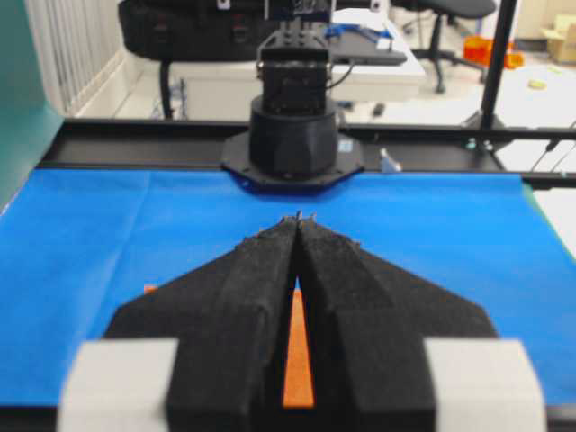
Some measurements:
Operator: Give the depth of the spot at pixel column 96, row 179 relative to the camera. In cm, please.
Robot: Approx. 78.7 centimeters.
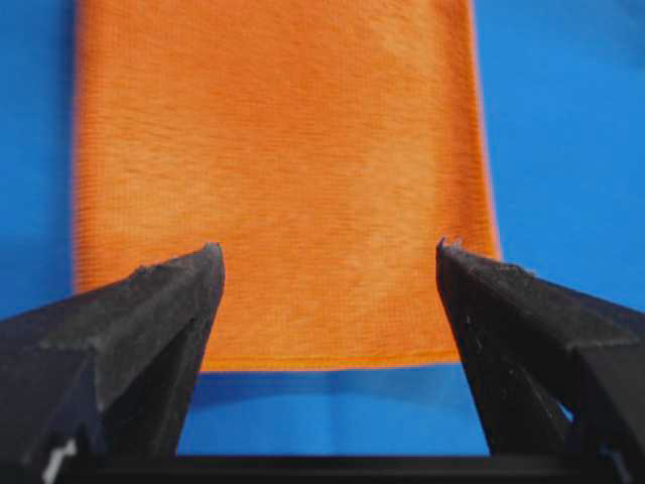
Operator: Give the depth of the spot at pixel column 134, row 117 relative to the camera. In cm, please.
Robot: Approx. 22.3 centimeters.
